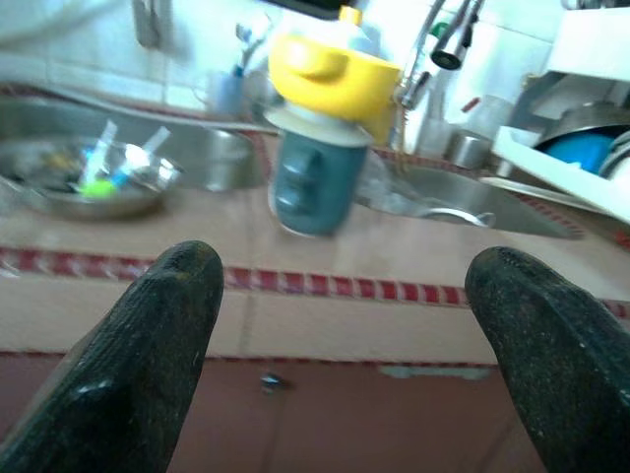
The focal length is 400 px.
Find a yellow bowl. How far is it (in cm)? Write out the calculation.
Pixel: (346, 84)
Endpoints: (269, 64), (390, 95)
Size in pixels = √((390 − 269)² + (95 − 64)²) = 125 px
Actual size ≈ 9.9 cm
Depth = focal length × actual size / size in pixels = 400 × 9.9 / 125 = 31.7 cm
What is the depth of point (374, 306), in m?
0.322
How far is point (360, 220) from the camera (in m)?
0.442
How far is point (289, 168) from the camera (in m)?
0.318
